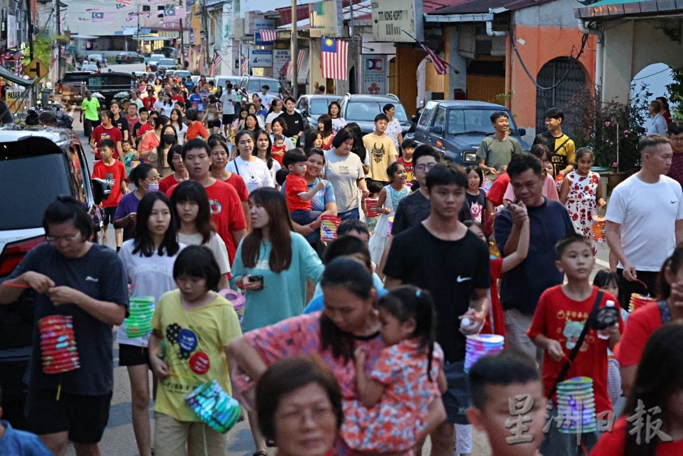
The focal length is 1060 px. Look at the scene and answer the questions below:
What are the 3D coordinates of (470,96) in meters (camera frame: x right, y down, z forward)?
(4.12, -4.17, 33.66)

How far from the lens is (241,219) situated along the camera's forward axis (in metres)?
8.15

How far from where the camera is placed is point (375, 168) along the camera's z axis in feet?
44.4

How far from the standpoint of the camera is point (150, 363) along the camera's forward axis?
18.9 ft

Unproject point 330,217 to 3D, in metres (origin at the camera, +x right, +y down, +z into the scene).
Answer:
(-0.09, -0.09, 8.81)

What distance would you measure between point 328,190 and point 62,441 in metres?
4.82

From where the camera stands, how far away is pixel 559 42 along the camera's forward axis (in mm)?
26828

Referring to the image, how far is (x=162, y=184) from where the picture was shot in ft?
29.5

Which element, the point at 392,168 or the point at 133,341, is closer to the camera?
the point at 133,341

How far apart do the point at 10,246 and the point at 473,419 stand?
13.8 feet

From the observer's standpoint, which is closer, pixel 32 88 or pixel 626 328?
pixel 626 328

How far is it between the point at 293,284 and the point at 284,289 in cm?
7

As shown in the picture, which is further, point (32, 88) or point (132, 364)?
point (32, 88)

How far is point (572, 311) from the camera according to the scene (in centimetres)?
551

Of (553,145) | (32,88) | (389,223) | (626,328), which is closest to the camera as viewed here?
(626,328)

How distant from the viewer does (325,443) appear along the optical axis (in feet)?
10.0

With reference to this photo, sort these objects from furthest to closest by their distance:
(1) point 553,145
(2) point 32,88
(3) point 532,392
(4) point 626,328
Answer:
(2) point 32,88, (1) point 553,145, (4) point 626,328, (3) point 532,392

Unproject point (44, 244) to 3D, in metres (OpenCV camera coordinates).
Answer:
(-1.56, 0.08, 5.54)

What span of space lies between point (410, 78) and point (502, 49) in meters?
9.59

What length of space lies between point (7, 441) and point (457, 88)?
98.8ft

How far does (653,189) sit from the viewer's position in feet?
24.9

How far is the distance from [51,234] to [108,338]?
0.64 m

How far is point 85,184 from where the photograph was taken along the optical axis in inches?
336
